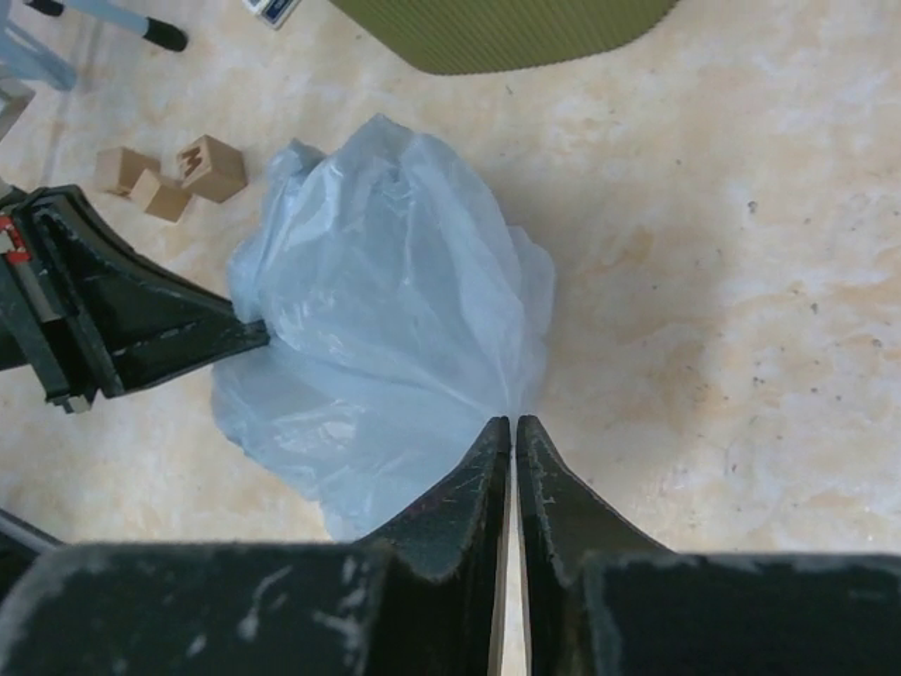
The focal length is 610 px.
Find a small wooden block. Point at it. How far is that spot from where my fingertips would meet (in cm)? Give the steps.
Where the fingertips would meet: at (513, 426), depth ~ 14.9 cm
Small wooden block: at (211, 169), depth ~ 40.4 cm
Forward = object depth - fingertip depth = 40.4 - 14.9 = 25.5 cm
Right of the fingertips ~ -20.9 cm
Down from the fingertips ~ -13.6 cm
Total distance = sqrt(forward**2 + right**2 + down**2) = sqrt(25.5**2 + (-20.9)**2 + (-13.6)**2) = 35.7 cm
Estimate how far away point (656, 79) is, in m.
0.318
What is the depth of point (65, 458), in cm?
46.9
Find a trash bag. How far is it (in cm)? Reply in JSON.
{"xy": [403, 400], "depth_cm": 24.8}
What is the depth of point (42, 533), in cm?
47.0
